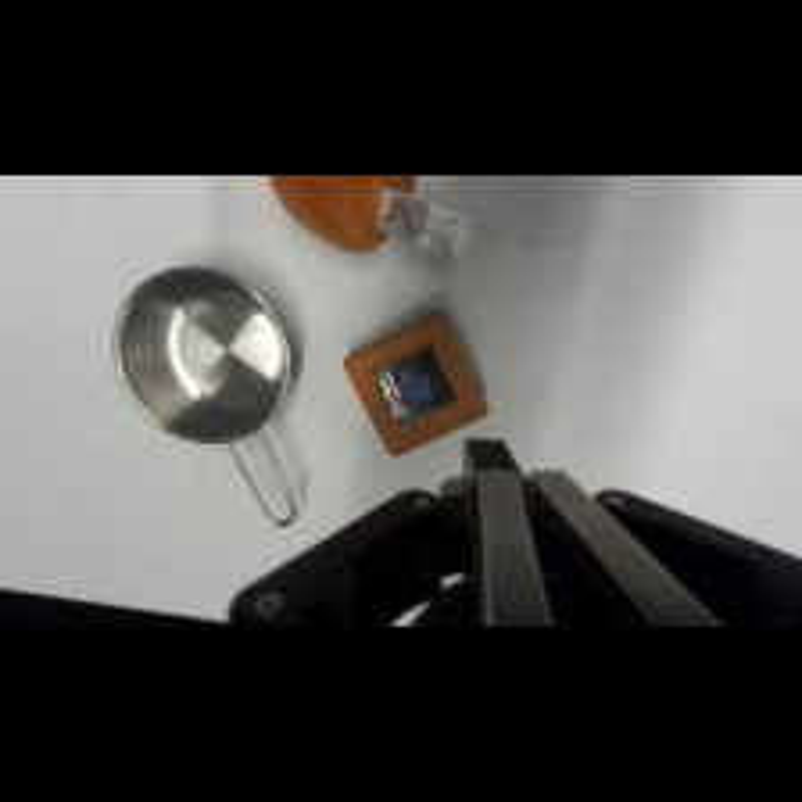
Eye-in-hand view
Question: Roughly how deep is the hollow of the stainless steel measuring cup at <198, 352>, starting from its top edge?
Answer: roughly 1.9 in

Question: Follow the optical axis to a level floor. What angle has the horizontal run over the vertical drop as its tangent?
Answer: roughly 14 deg

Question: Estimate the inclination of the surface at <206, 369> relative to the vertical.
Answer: roughly 88 deg

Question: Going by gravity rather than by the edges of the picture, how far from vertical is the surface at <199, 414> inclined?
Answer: roughly 20 deg

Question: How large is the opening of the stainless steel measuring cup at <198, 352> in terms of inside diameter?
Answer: roughly 5.0 in

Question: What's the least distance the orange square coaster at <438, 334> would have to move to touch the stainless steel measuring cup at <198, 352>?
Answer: roughly 1.6 in

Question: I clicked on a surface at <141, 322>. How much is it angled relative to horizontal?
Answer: roughly 77 deg

